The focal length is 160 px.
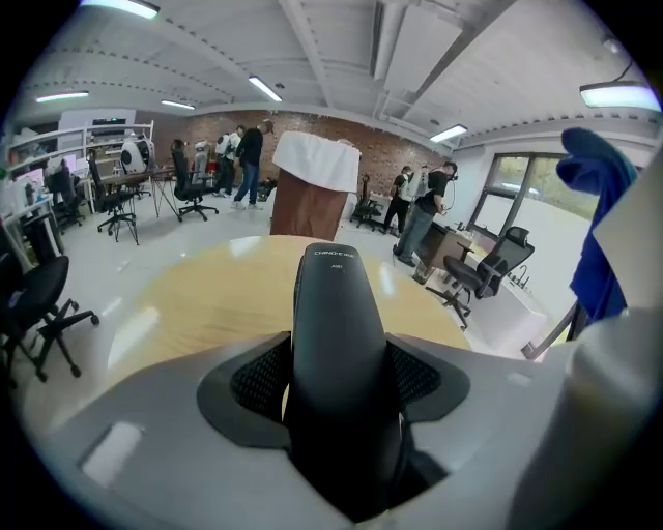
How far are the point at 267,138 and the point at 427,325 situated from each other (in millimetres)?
4866

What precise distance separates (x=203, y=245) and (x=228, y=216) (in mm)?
909

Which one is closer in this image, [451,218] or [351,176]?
[351,176]

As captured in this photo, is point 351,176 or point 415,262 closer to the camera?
point 351,176

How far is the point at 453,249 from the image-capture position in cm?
181.9

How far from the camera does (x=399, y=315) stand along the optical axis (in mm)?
284

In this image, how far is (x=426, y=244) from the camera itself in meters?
2.175

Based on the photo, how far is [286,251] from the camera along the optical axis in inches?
14.69

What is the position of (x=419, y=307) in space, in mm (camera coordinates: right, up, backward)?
(187, -106, -313)

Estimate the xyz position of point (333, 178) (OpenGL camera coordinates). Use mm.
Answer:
(-5, 405, -724)

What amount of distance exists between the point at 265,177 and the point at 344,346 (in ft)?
15.427

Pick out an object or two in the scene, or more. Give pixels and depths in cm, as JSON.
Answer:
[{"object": "black phone handset", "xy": [339, 341], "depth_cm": 9.3}]

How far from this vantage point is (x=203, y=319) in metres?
0.174

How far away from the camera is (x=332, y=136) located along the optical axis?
3239 mm

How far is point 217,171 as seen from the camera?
3474 mm

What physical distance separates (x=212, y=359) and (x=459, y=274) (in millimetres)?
1626

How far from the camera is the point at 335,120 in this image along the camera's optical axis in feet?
10.046

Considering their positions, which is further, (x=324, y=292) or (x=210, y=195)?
(x=210, y=195)
